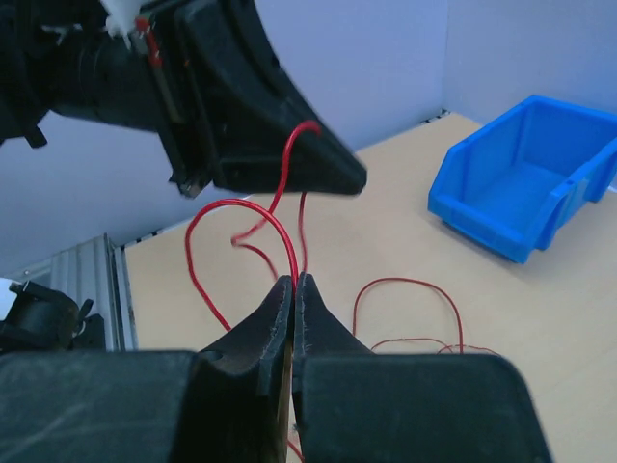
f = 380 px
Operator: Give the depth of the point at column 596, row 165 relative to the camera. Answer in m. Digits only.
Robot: 0.45
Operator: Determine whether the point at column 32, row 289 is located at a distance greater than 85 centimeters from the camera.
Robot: no
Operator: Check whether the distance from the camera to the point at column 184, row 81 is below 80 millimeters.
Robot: no
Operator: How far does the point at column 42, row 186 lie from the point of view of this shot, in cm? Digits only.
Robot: 59
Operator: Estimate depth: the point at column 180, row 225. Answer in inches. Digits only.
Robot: 26
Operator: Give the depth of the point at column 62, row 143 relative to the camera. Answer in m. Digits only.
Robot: 0.56
